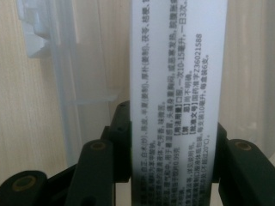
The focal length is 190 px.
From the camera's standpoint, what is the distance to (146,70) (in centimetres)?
6.5

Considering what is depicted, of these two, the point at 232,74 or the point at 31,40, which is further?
the point at 232,74

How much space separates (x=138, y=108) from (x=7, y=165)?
0.19m

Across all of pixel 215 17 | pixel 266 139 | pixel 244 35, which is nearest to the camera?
pixel 215 17

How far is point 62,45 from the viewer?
176mm

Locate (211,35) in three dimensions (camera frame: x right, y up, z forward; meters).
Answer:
(0.025, 0.023, 0.062)

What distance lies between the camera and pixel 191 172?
7.1 centimetres

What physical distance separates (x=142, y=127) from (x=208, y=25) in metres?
0.04

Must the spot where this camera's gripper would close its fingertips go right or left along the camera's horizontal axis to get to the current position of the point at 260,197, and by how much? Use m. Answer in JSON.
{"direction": "right", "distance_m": 0.023}

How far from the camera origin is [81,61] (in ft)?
0.58

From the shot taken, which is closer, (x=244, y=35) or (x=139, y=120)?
(x=139, y=120)

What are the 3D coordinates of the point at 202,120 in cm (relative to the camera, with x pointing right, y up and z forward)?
(2.4, -0.6, 6.8)

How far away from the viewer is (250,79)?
189 mm

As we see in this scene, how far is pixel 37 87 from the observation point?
181 mm

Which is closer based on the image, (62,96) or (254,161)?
(254,161)

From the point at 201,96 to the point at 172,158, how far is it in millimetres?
25

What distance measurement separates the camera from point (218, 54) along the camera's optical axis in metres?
0.06

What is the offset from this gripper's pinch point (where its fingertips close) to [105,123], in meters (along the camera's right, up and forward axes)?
(-0.044, -0.014, 0.077)

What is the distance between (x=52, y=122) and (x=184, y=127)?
15.7cm

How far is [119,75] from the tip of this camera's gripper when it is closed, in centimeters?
8.2

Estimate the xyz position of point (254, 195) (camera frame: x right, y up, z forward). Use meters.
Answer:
(0.033, -0.026, 0.052)

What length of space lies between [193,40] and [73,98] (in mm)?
148

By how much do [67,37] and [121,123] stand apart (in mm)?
126

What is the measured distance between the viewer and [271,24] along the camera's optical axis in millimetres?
180

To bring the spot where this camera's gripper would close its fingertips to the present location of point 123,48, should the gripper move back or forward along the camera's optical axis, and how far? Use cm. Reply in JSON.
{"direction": "forward", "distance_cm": 6.5}

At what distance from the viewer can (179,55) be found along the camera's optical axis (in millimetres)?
63

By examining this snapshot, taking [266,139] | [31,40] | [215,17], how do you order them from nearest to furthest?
[215,17] < [31,40] < [266,139]
